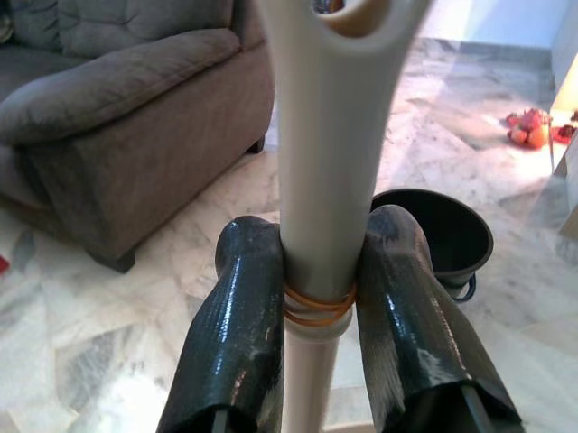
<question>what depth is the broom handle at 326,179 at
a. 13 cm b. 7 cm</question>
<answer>b</answer>
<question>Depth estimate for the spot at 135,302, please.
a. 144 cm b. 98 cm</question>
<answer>b</answer>
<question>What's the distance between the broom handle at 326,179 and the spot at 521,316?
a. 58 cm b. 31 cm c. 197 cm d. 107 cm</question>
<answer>d</answer>
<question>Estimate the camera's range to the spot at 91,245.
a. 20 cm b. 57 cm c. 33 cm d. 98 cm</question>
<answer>d</answer>
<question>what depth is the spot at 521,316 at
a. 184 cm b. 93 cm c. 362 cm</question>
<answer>b</answer>
